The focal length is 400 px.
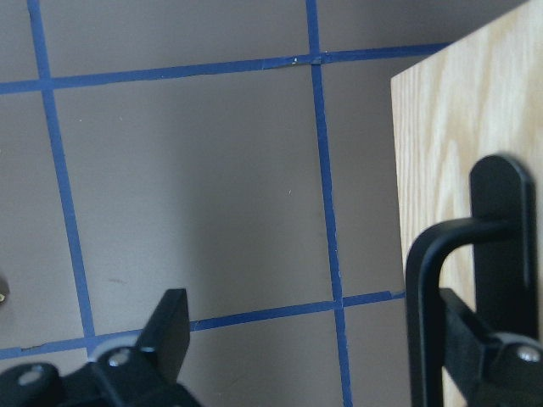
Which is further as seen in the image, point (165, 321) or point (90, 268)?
point (90, 268)

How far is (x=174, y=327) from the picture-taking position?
0.125 m

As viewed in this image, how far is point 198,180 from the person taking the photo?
14.61 inches

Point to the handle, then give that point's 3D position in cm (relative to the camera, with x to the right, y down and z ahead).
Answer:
(424, 314), at (5.3, 4.1, 14.4)

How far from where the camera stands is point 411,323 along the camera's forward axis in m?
0.152

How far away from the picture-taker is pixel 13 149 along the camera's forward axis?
0.351 metres

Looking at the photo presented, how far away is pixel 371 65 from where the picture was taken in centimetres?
37.7

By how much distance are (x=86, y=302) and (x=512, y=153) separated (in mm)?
366

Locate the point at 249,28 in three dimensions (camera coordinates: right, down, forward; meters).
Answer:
(-0.026, -0.159, 0.362)

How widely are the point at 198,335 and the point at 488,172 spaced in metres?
0.315

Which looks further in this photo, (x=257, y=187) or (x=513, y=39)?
(x=257, y=187)

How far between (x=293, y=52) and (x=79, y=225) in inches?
9.98

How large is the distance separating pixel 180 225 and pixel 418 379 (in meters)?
0.270

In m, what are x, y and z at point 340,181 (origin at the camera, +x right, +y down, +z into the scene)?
(0.060, -0.020, 0.385)

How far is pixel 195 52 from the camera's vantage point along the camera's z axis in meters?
0.360

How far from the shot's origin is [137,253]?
372mm

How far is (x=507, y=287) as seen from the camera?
15.4 cm

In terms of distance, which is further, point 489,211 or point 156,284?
point 156,284
